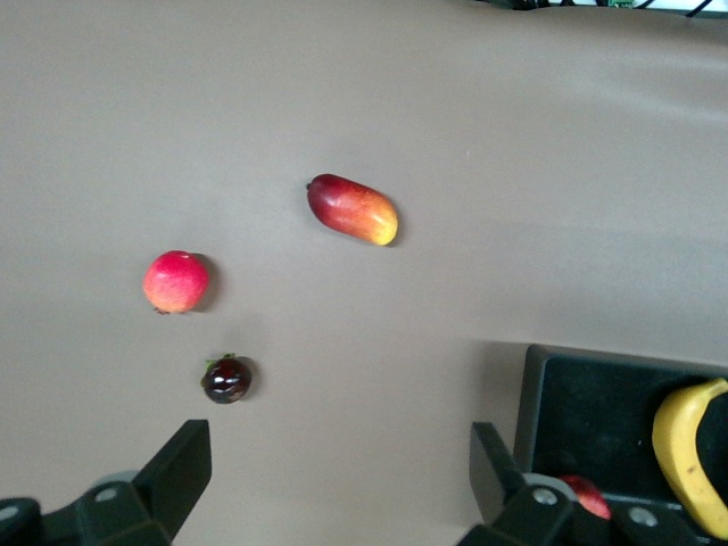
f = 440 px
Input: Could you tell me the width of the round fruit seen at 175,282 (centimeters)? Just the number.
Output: 8.0
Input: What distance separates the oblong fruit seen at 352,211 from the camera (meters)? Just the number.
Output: 0.523
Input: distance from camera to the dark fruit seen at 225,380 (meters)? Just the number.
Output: 0.559
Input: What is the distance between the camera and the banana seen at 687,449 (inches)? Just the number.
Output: 19.7
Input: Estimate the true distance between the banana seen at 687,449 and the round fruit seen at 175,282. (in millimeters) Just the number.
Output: 635
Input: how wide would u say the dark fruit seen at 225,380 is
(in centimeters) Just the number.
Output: 6.0
